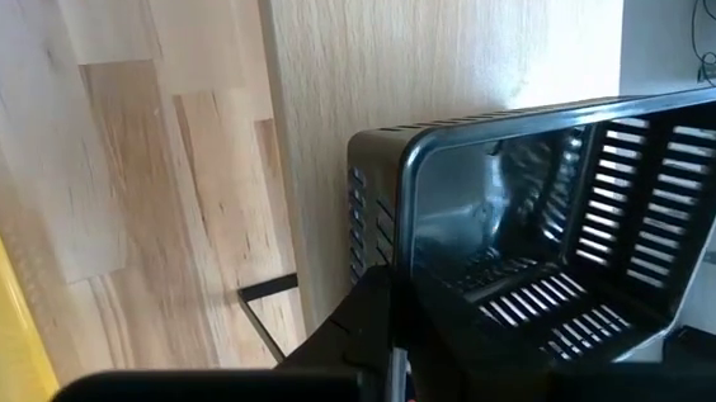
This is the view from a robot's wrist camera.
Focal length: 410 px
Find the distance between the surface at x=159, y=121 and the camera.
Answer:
About 24.9 centimetres
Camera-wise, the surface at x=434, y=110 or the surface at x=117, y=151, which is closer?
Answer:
The surface at x=434, y=110
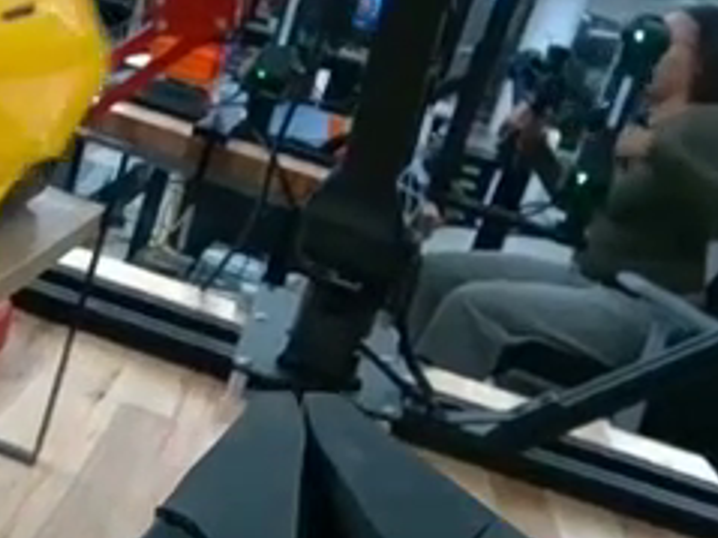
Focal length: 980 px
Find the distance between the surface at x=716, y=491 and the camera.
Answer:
About 75.6 centimetres
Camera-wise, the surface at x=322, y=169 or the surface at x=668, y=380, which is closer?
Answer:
The surface at x=668, y=380
